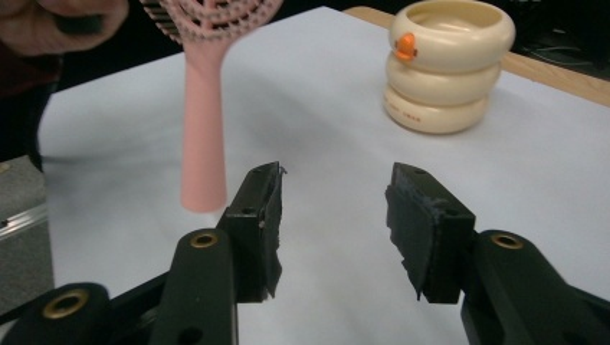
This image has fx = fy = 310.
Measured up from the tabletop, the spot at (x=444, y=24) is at 7.7 centimetres.
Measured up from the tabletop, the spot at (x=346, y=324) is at 0.0 centimetres.
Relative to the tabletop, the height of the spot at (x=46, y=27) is 14.4 centimetres.
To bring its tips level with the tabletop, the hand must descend 11.8 centimetres.
